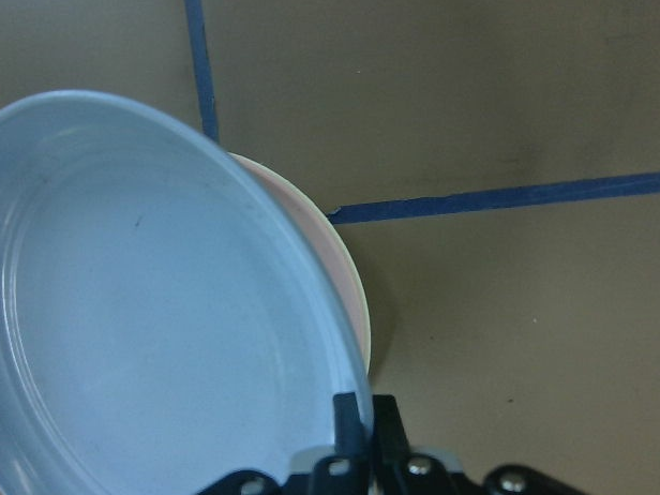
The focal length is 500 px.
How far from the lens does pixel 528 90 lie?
0.243 m

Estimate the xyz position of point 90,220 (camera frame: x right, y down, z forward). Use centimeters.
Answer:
(-9.6, -1.1, 20.0)

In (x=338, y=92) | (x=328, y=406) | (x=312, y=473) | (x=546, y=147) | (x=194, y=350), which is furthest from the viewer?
(x=338, y=92)

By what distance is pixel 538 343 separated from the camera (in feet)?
0.855

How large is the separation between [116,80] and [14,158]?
0.433 feet

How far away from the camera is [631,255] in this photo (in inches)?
9.58

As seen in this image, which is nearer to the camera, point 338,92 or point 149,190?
point 149,190

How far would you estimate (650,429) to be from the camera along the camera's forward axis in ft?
0.832

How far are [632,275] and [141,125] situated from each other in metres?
0.234

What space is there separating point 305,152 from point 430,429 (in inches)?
6.70

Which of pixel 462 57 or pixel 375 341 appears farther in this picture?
pixel 375 341

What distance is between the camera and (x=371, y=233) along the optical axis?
0.273 m

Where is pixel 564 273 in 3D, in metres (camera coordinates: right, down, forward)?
(0.118, 0.013, 0.252)

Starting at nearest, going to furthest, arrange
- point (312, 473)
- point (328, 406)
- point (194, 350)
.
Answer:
point (312, 473) → point (328, 406) → point (194, 350)

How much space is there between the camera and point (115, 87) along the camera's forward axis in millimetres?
297

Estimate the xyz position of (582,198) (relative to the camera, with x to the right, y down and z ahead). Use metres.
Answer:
(0.124, -0.024, 0.245)

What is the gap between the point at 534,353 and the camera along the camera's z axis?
10.31 inches

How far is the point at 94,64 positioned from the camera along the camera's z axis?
0.298 m

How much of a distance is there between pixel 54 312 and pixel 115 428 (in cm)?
5.7

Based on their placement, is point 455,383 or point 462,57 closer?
point 462,57

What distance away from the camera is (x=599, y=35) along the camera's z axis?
0.232 meters

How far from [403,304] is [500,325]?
0.170 ft

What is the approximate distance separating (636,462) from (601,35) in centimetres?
21.5
